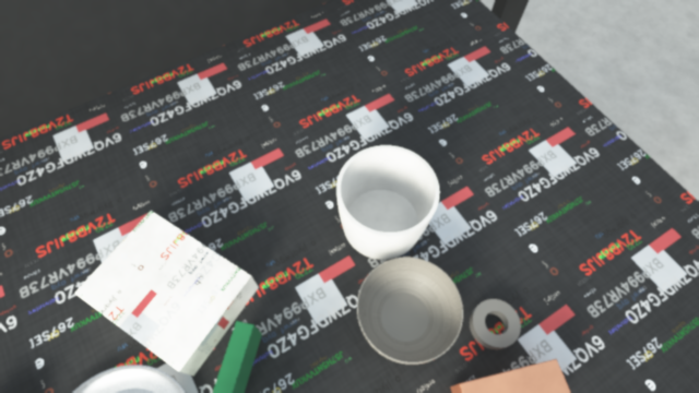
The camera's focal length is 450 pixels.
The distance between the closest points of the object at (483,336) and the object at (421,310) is 3 cm.
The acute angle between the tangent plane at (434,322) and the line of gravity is 57 degrees.
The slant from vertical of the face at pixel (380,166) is 4 degrees.
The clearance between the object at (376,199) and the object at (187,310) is 14 cm.
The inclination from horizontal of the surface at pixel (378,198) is 0 degrees.
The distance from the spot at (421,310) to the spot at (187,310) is 31 cm.
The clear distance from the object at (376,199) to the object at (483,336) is 12 cm.
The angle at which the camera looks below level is 63 degrees.
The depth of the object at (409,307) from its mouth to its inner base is 5 cm.
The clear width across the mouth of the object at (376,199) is 13 cm.
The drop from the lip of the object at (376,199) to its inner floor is 11 cm.
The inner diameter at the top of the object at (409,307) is 13 cm.
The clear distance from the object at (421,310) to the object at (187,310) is 14 cm.
